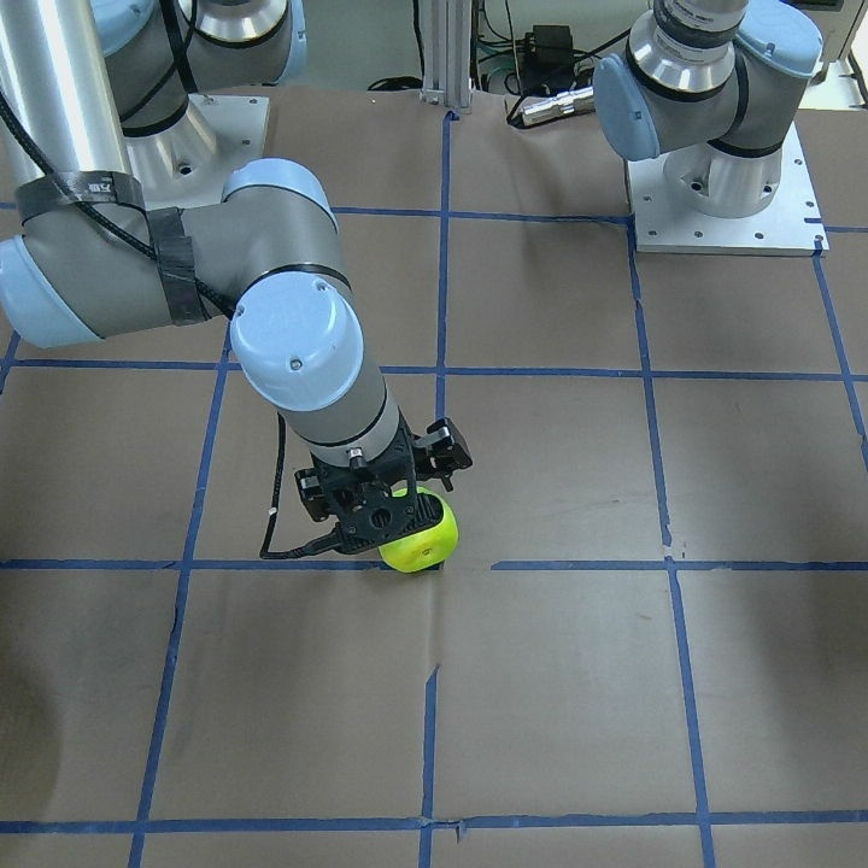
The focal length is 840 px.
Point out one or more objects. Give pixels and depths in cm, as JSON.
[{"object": "aluminium frame post", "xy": [447, 23], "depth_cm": 108.8}]
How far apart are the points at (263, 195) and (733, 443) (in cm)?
58.6
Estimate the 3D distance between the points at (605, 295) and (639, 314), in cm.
4.9
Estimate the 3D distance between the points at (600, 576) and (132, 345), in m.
0.592
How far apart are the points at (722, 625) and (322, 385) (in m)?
0.505
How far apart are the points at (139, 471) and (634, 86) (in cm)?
66.4
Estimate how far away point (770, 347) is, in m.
1.009
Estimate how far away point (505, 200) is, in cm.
110.6
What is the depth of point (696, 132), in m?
0.933
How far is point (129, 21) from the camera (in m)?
0.886
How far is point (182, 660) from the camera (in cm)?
79.6
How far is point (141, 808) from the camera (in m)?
0.729
